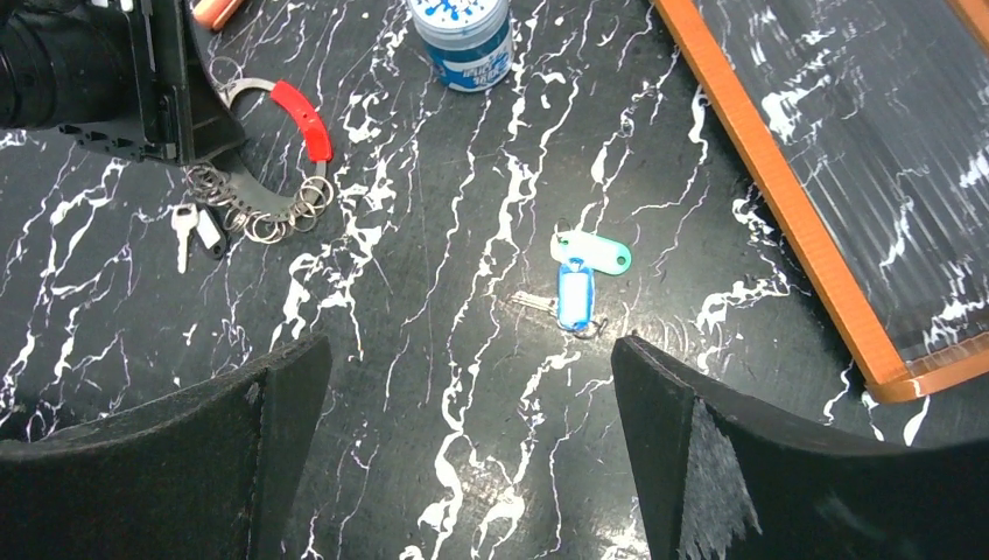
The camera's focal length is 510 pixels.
In the picture, would the small metal key seen at <183, 212> be moved right or left to get to the blue-tagged key seen at <575, 302>? -> Right.
Say the robot moves its gripper 20 cm forward in the direction it's pointing. Would the fingertips end up short of where they'd be level with the blue-tagged key seen at <575, 302>? -> Nope.
Would the fingertips stop short of being level with the small metal key seen at <183, 212> if the gripper moved 30 cm the way it points? -> Nope.
